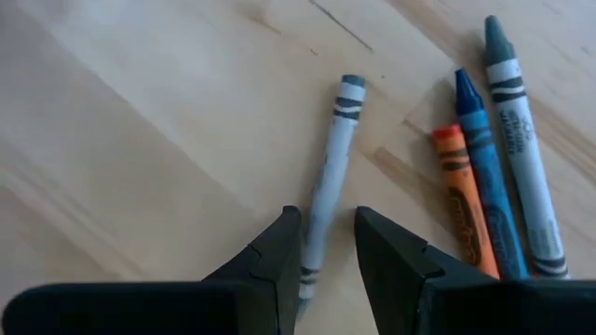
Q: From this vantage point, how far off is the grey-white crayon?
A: 4.1 inches
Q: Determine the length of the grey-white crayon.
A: 3.5 inches
